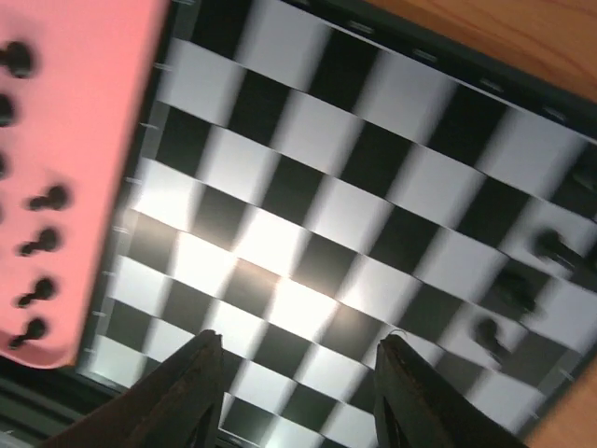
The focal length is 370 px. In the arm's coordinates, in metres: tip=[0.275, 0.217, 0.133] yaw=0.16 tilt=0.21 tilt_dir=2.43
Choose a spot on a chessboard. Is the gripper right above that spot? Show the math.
Chessboard: at (334, 196)
Where the gripper would land: (331, 230)
Error right in the picture ≈ 0.001 m
Error up in the picture ≈ 0.019 m
Picture right, in the arm's axes = (cos(yaw), sin(yaw)) = (cos(0.16), sin(0.16)) = (0.987, 0.159)
Picture up, in the arm's axes = (-sin(yaw), cos(yaw)) = (-0.159, 0.987)
Move = error right × picture right + error up × picture up = 0.001 × (0.987, 0.159) + 0.019 × (-0.159, 0.987) = (-0.002, 0.019) m
Goal = tip + move = (0.275, 0.217) + (-0.002, 0.019) = (0.273, 0.236) m
Distance to move = √((-0.002)² + 0.019²) = 0.019 m
Lined up (within 0.02 m)? 0.019 < 0.02, so yes
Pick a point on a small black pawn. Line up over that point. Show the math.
Small black pawn: at (17, 56)
Where the gripper would land: (331, 230)
Error right in the picture ≈ -0.174 m
Error up in the picture ≈ 0.090 m
Picture right, in the arm's axes = (cos(yaw), sin(yaw)) = (cos(0.16), sin(0.16)) = (0.987, 0.159)
Picture up, in the arm's axes = (-sin(yaw), cos(yaw)) = (-0.159, 0.987)
Move = error right × picture right + error up × picture up = -0.174 × (0.987, 0.159) + 0.090 × (-0.159, 0.987) = (-0.186, 0.061) m
Goal = tip + move = (0.275, 0.217) + (-0.186, 0.061) = (0.089, 0.278) m
Distance to move = √((-0.186)² + 0.061²) = 0.196 m
Already lined up (within 0.02 m)? 0.196 ≥ 0.02, so no
